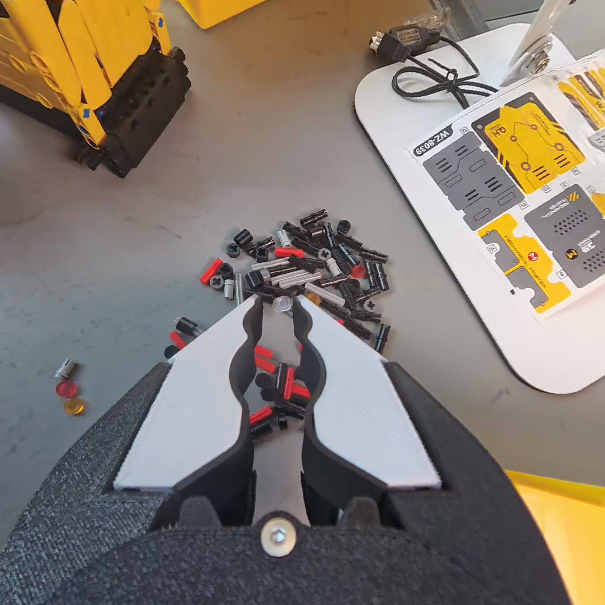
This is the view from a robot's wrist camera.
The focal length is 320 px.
Question: The spot at pixel x=292, y=73 vs the spot at pixel x=46, y=397: how much deeper into the scene is the first?
Answer: Approximately 78 mm.

Question: i need the depth for the spot at pixel x=135, y=21
Answer: Approximately 156 mm.

Question: The spot at pixel x=89, y=396 or the spot at pixel x=270, y=124, farther from camera?
Answer: The spot at pixel x=270, y=124.

Question: How far into the scene is the spot at pixel x=394, y=365, counting from the camera?
Answer: Approximately 95 mm.

Question: What's the range from the camera to the spot at pixel x=388, y=249?
Answer: Approximately 194 mm.

